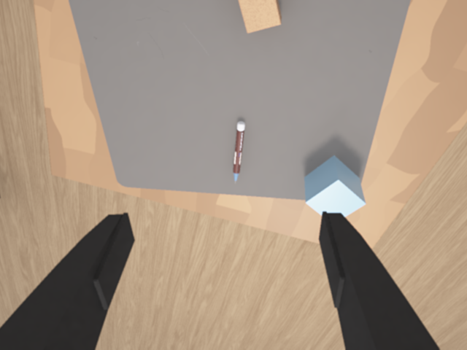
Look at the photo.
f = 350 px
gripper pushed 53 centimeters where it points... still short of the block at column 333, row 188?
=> no
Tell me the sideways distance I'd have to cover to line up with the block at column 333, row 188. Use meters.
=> Close to 0.110 meters to the right.
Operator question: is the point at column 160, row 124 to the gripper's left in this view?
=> yes
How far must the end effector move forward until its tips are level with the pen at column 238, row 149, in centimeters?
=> Looks like 29.4 centimeters.
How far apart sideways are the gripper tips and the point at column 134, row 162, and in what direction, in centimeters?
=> Roughly 15.2 centimeters to the left for the point at column 134, row 162.
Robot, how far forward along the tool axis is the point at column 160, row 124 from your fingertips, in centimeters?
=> Looks like 31.1 centimeters.
